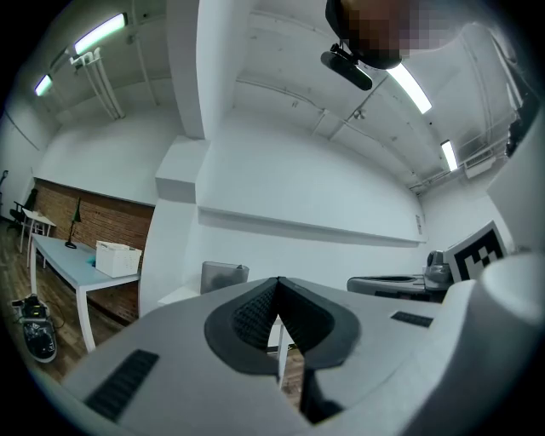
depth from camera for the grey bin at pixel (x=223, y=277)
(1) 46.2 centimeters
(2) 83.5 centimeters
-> 2
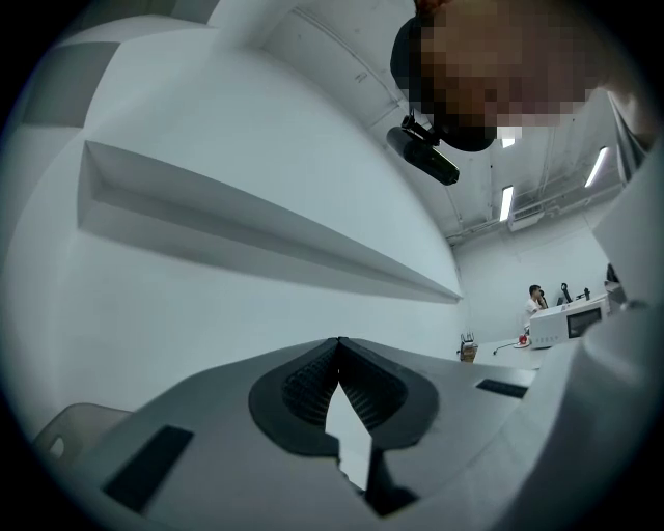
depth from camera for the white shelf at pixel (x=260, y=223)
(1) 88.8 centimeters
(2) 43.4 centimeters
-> 2
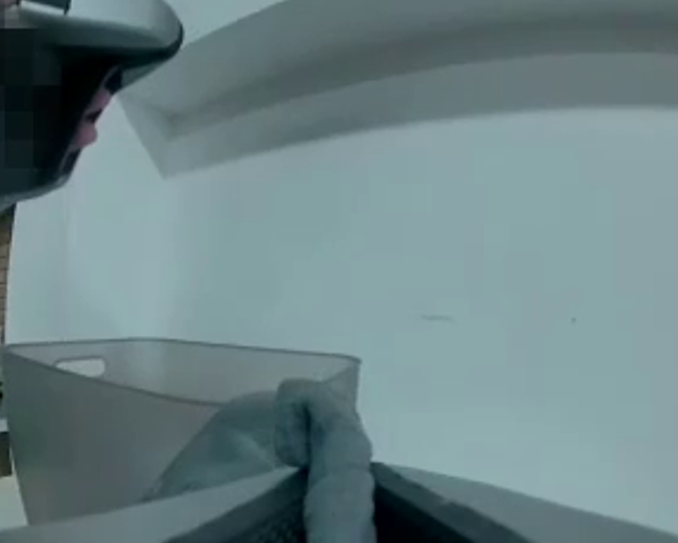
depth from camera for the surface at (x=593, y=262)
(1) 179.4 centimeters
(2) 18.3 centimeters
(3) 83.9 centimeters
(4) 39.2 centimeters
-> 4
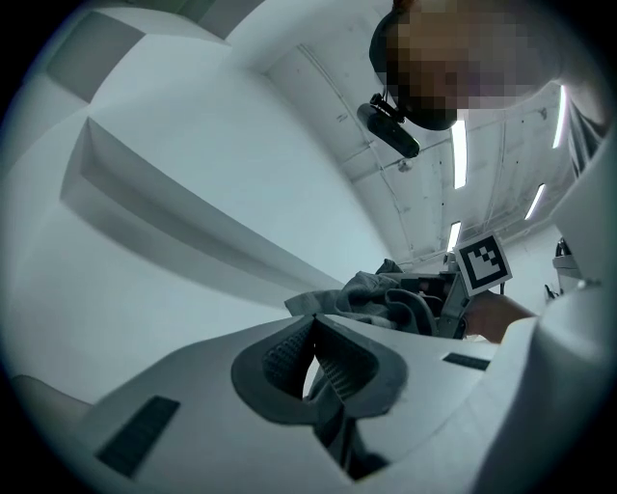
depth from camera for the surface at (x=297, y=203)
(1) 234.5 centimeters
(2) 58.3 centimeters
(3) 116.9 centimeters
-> 2
